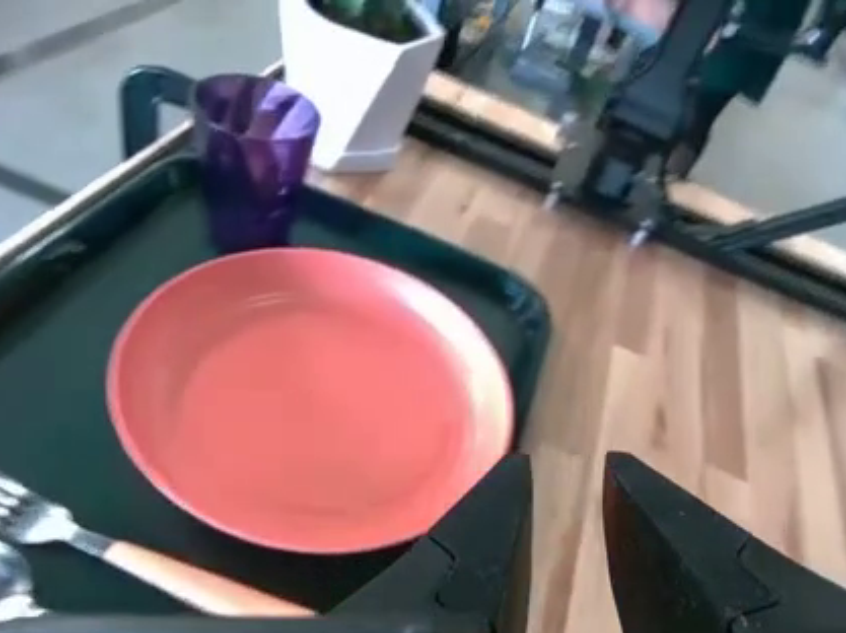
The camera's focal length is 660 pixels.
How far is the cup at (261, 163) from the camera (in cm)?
44.8
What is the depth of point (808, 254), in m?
0.819
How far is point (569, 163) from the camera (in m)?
0.758
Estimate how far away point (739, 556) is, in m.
0.070
